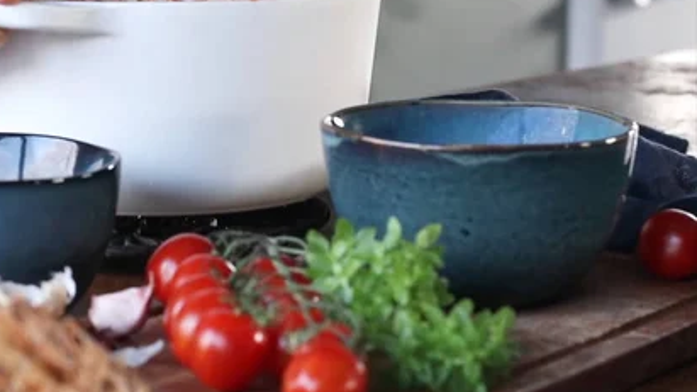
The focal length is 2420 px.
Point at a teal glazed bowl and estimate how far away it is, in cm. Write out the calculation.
Position in the image: (485, 185)
Endpoints: (326, 155), (614, 212)
Size in the image = √((614 - 326)² + (212 - 155)²) = 294 px
Real size ≈ 14.6 cm
Distance from the camera = focal length · real size / size in the image = 2420 · 14.6 / 294 = 120.2 cm
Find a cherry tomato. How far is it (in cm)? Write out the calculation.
Position in the image: (324, 384)
Endpoints: (280, 391), (367, 377)
Size in the image = √((367 - 280)² + (391 - 377)²) = 88 px
Real size ≈ 3.8 cm
Distance from the camera = focal length · real size / size in the image = 2420 · 3.8 / 88 = 104.5 cm
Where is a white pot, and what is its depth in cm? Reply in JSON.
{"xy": [178, 75], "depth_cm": 128.6}
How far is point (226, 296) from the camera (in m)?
1.119
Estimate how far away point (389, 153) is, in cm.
120.2
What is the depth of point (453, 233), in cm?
119.9
